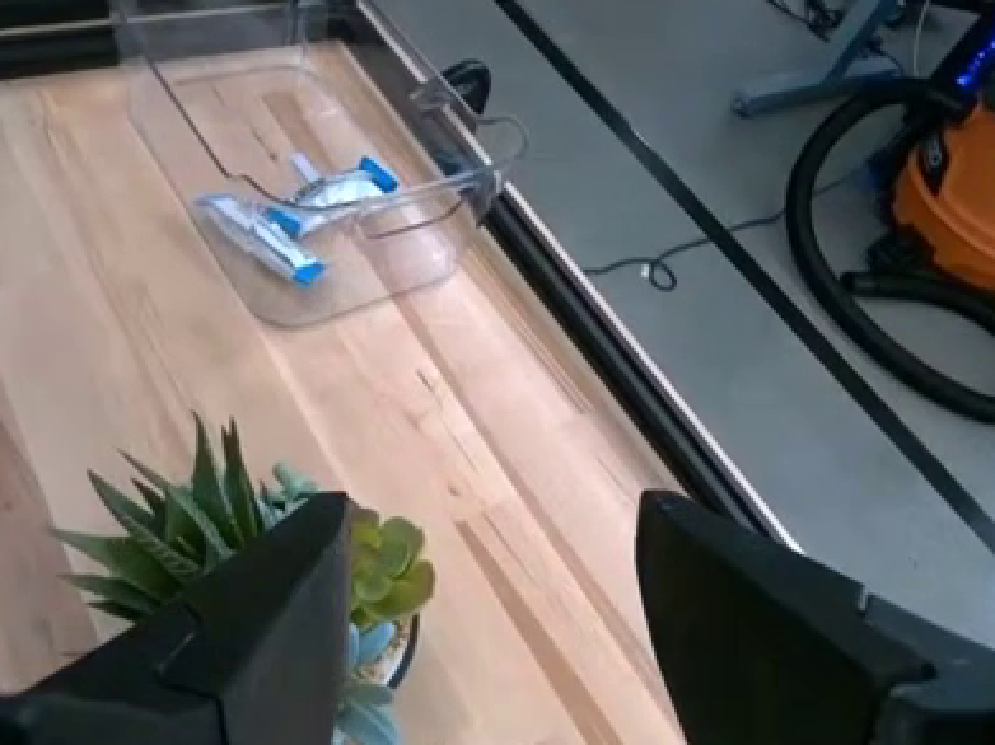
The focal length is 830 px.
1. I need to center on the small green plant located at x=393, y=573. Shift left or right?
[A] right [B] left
[B]
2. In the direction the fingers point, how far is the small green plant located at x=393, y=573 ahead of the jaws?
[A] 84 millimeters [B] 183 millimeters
[B]
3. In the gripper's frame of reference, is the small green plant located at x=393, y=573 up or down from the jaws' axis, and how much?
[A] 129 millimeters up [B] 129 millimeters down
[B]
